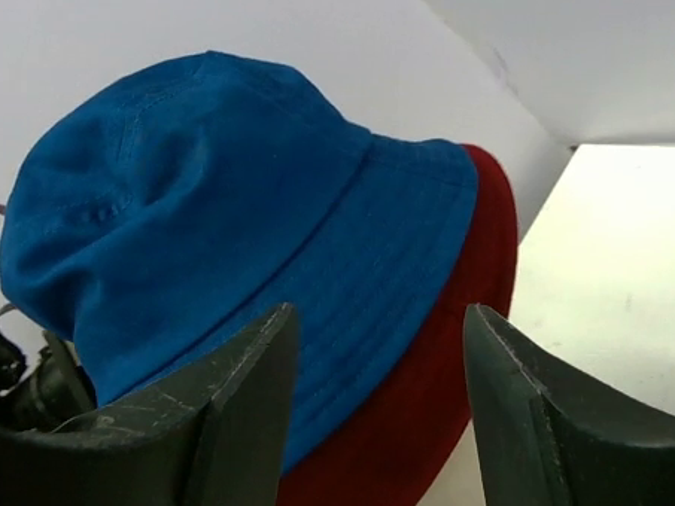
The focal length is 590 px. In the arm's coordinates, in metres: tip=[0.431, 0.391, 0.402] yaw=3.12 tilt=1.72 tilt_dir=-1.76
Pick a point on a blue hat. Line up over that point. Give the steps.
Blue hat: at (207, 207)
Where the gripper would land: below the picture
Gap right in the picture: about -0.049 m
Gap up in the picture: about 0.064 m
Picture right, in the arm's axes = (cos(yaw), sin(yaw)) = (cos(3.12), sin(3.12)) = (-1.000, 0.022)
Picture up, in the arm's axes = (-sin(yaw), cos(yaw)) = (-0.022, -1.000)
Move = gap right * picture right + gap up * picture up = -0.049 * (-1.000, 0.022) + 0.064 * (-0.022, -1.000) = (0.048, -0.065) m
Goal = tip + move = (0.431, 0.391) + (0.048, -0.065) = (0.479, 0.326) m
Length of the move = sqrt(0.048^2 + (-0.065)^2) = 0.081 m
Already lined up (within 0.02 m)? 0.081 >= 0.02, so no
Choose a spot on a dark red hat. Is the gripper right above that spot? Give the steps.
Dark red hat: at (429, 399)
Where the gripper would land: below the picture
Gap right in the picture: about -0.036 m
Gap up in the picture: about 0.023 m
Picture right, in the arm's axes = (cos(yaw), sin(yaw)) = (cos(3.12), sin(3.12)) = (-1.000, 0.022)
Picture up, in the arm's axes = (-sin(yaw), cos(yaw)) = (-0.022, -1.000)
Move = gap right * picture right + gap up * picture up = -0.036 * (-1.000, 0.022) + 0.023 * (-0.022, -1.000) = (0.035, -0.024) m
Goal = tip + move = (0.431, 0.391) + (0.035, -0.024) = (0.466, 0.367) m
Length of the move = sqrt(0.035^2 + (-0.024)^2) = 0.042 m
Lined up (within 0.02 m)? 0.042 >= 0.02, so no
